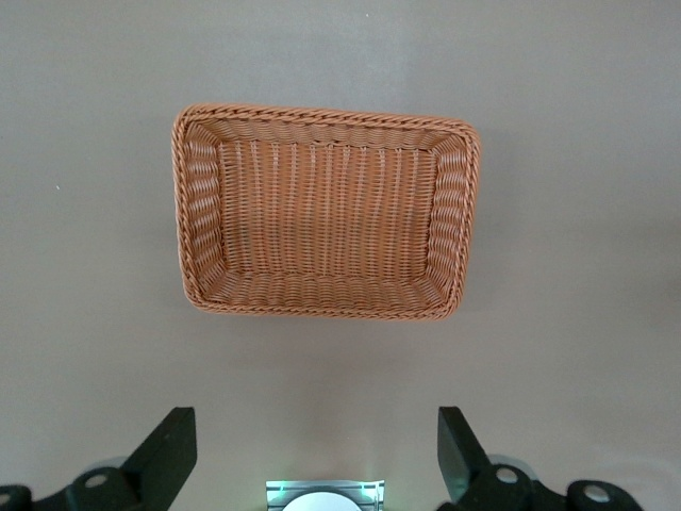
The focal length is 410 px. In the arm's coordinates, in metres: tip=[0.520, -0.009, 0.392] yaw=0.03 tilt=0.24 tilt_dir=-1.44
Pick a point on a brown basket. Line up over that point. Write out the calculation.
Brown basket: at (315, 212)
Spot straight below the gripper: (327, 211)
Gap right in the image ≈ -0.016 m
Gap up in the image ≈ -0.001 m
Image right, in the arm's axes = (cos(yaw), sin(yaw)) = (cos(0.03), sin(0.03)) = (1.000, 0.030)
Image up, in the arm's axes = (-sin(yaw), cos(yaw)) = (-0.030, 1.000)
Move = gap right * image right + gap up * image up = -0.016 * (1.000, 0.030) + (-0.001) * (-0.030, 1.000) = (-0.016, -0.001) m
New position = tip + move = (0.520, -0.009) + (-0.016, -0.001) = (0.504, -0.010) m
Distance to move = sqrt((-0.016)^2 + (-0.001)^2) = 0.016 m
Lined up before moving (within 0.02 m)? 0.016 < 0.02, so yes
